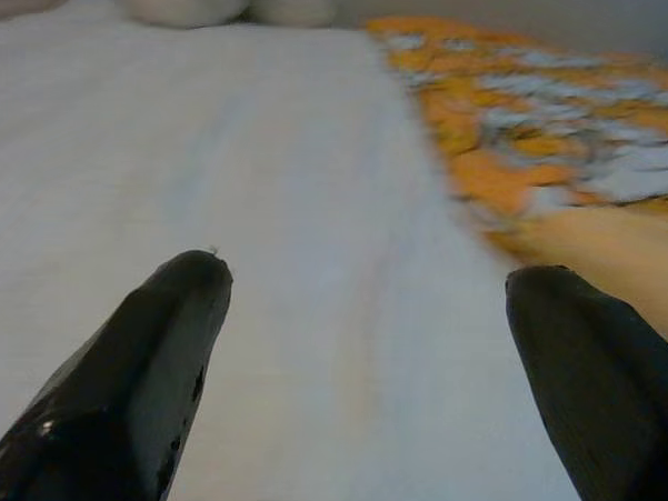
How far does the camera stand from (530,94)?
75.3 centimetres

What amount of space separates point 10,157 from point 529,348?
17.59 inches

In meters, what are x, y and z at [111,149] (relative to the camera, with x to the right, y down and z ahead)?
(-0.210, -0.095, 0.424)

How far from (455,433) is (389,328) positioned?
7.2cm

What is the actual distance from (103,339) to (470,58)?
101.1 centimetres

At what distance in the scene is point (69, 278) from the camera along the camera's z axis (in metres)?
0.280

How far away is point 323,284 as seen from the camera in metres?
0.307

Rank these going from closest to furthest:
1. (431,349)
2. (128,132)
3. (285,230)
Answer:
(431,349) < (285,230) < (128,132)

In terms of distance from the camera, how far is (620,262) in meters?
0.337

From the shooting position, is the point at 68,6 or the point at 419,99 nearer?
the point at 419,99

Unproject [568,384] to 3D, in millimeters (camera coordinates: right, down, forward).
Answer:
(40, 23, 78)

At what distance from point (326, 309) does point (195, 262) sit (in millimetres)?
197

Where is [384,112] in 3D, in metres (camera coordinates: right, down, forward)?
(0.067, -0.184, 0.605)

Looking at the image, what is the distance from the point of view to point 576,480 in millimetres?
77

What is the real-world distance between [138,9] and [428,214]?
34.28 inches

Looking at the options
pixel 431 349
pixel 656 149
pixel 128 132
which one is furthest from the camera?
pixel 656 149

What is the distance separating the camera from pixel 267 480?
0.211m

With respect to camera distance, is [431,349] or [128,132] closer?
[431,349]

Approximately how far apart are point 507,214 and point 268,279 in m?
0.222

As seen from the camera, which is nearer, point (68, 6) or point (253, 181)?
point (253, 181)

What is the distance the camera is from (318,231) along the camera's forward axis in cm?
35.8

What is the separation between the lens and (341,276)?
317 millimetres

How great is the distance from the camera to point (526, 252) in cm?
36.4
